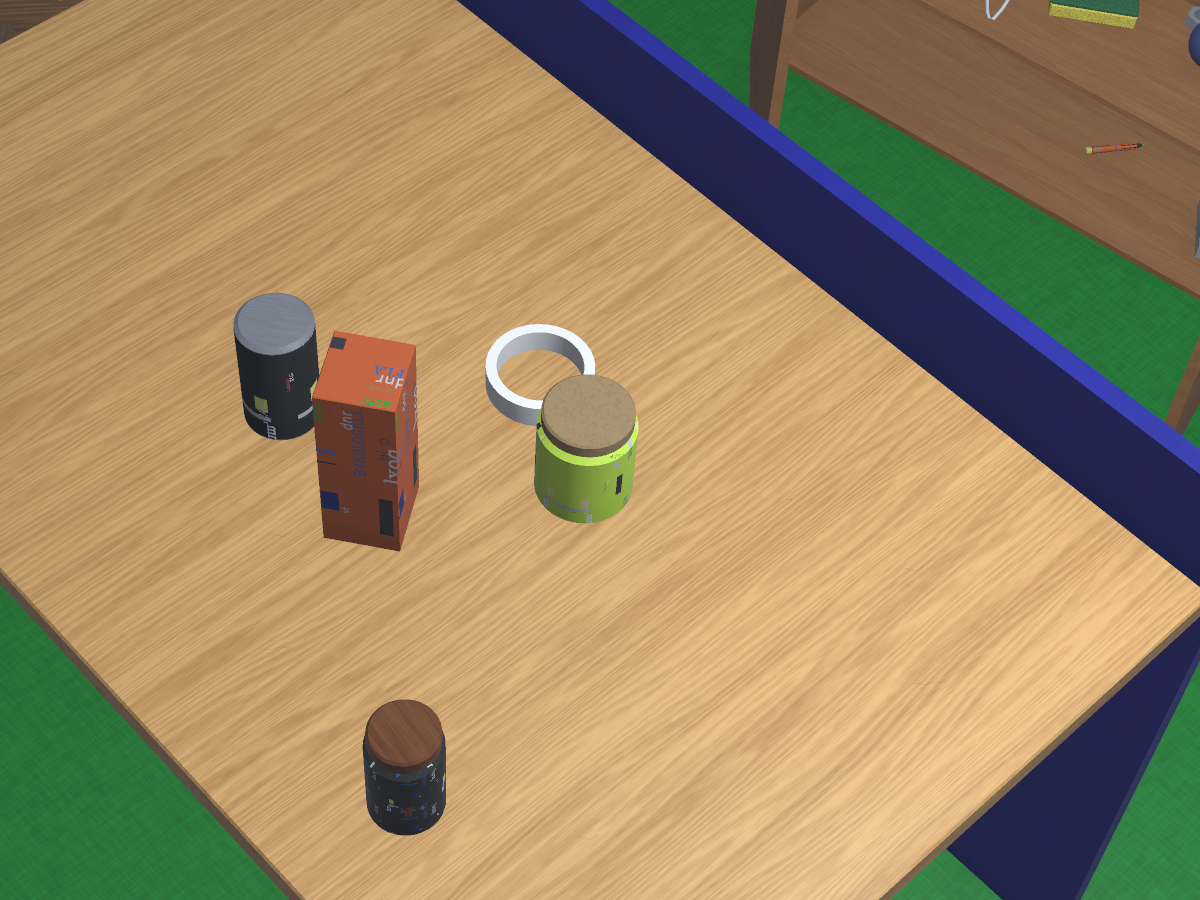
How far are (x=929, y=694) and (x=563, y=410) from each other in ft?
1.211

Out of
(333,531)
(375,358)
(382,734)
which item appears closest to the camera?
(382,734)

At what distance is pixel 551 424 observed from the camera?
1.789m

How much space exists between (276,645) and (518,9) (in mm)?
720

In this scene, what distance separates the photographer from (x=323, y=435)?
1727mm

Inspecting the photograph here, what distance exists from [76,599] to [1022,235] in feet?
5.254

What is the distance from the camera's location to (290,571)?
5.968ft

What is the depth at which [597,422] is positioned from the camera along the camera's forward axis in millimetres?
1793

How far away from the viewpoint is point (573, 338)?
1.951 m

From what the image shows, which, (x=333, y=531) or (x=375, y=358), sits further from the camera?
(x=333, y=531)

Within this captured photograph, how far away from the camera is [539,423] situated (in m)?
1.812

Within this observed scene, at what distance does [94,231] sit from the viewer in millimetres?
2030

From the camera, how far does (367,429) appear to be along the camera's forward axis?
1711 millimetres

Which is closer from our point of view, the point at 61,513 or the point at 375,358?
the point at 375,358

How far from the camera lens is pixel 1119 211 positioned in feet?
9.882

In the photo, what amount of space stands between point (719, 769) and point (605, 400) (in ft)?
1.017

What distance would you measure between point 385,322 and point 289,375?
175mm

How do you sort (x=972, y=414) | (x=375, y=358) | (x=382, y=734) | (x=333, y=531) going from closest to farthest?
(x=382, y=734), (x=375, y=358), (x=333, y=531), (x=972, y=414)

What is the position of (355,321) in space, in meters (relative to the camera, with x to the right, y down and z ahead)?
(-0.216, -0.114, 1.982)

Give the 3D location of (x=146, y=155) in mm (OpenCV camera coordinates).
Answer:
(-424, -275, 2091)

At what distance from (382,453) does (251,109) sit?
54.4 centimetres

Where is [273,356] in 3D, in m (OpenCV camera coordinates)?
(-0.263, -0.075, 1.805)
